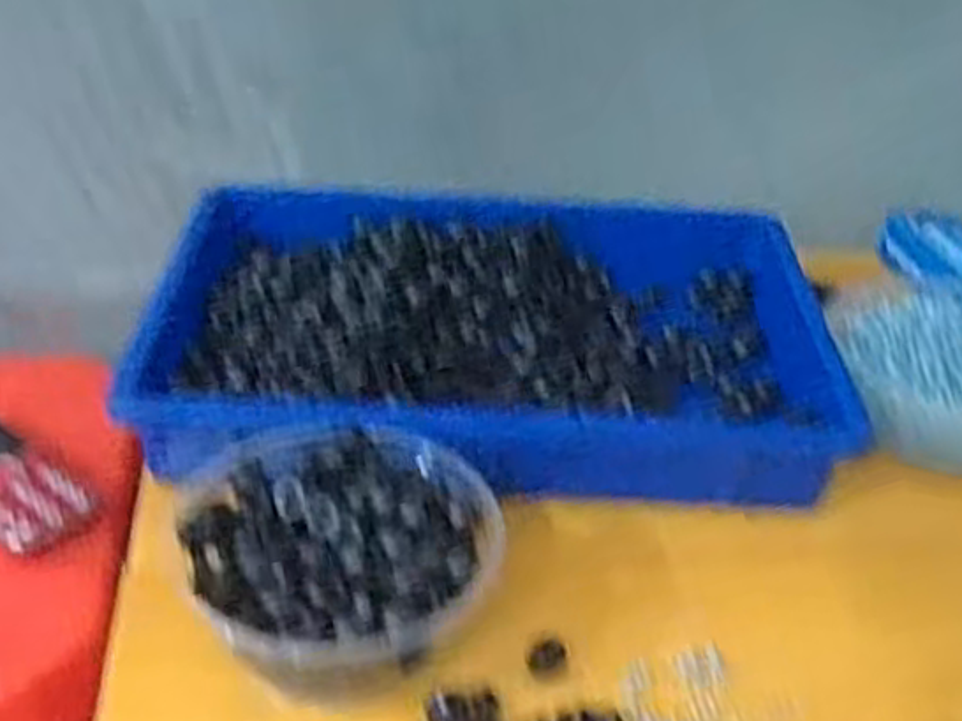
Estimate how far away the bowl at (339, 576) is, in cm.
49.6
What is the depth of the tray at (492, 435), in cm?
64.9
